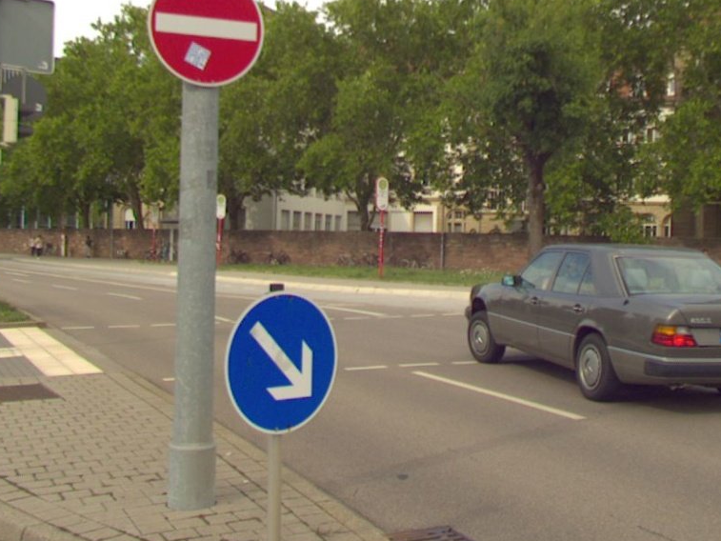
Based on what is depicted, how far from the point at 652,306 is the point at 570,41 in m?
23.3

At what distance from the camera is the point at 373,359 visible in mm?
11813

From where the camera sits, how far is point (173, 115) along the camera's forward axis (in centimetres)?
5912

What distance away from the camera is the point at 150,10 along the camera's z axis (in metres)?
4.72

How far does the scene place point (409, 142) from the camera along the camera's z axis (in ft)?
159

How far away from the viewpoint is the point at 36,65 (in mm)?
12358

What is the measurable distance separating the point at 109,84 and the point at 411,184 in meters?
23.2

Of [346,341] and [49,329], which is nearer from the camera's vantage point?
[346,341]

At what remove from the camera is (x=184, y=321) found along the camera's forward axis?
16653 mm

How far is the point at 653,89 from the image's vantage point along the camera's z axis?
51.4 m

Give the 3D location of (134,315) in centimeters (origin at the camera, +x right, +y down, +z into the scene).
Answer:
(-419, 80, 1787)

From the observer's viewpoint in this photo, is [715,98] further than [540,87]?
Yes

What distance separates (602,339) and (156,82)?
55.7 metres

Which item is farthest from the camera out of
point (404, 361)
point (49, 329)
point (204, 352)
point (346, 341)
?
point (49, 329)

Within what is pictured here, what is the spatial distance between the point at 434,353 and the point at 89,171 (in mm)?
54031

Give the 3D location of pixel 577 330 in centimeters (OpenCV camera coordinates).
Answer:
(206, 55, 899)

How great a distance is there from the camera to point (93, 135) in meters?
60.3

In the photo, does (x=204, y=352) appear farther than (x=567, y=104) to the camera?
No

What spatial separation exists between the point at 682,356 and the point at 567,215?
39.6m

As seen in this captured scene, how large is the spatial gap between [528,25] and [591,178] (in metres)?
19.4

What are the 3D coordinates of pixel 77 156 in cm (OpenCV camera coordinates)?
(-1900, -747, 6408)

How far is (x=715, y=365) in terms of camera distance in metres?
7.36

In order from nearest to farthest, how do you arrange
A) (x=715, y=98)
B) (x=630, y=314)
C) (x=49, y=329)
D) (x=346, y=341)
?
1. (x=630, y=314)
2. (x=346, y=341)
3. (x=49, y=329)
4. (x=715, y=98)
